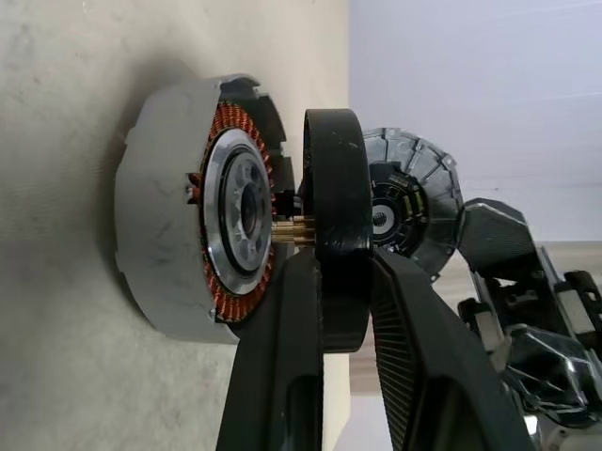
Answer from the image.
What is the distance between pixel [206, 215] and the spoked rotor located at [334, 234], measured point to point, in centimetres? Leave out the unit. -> 3.6
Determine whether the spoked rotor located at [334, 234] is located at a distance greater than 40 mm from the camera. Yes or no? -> Yes.
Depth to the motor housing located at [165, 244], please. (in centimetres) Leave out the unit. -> 9.8
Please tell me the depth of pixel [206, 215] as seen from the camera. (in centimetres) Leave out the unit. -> 10.2
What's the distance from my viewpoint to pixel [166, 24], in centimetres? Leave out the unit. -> 13.1
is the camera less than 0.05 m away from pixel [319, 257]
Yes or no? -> No.
